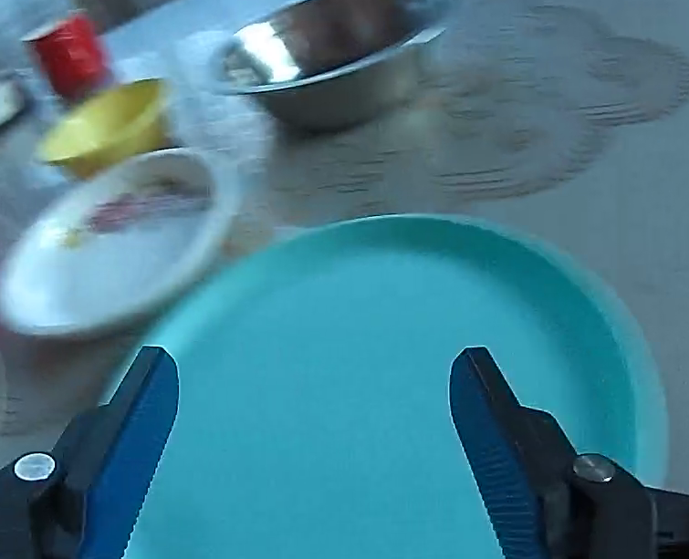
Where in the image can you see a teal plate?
(326,527)

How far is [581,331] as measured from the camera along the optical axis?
19.4cm

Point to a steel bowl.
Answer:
(335, 62)

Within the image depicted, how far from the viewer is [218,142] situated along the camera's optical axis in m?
0.392

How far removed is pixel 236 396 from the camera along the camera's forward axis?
0.737 ft

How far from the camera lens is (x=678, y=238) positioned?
0.214 metres

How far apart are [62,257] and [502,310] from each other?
266 mm

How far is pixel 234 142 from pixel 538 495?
35.4cm

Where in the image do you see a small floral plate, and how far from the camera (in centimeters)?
(116, 244), 33.0 centimeters

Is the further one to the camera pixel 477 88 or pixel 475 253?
pixel 477 88

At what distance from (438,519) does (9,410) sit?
226 mm

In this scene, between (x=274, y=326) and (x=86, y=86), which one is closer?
(x=274, y=326)

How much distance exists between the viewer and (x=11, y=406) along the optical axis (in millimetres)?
260

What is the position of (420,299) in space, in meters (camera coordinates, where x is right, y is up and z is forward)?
(0.032, -0.009, 0.235)

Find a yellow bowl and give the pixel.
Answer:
[107,126]

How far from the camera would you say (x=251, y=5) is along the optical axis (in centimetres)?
64.0

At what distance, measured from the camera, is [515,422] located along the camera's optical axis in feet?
0.295

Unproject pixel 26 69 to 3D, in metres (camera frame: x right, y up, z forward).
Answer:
(-0.440, 0.279, 0.643)

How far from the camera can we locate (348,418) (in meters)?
0.205

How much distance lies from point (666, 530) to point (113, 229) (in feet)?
1.123

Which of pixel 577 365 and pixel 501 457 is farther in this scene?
pixel 577 365

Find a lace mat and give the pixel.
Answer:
[554, 108]
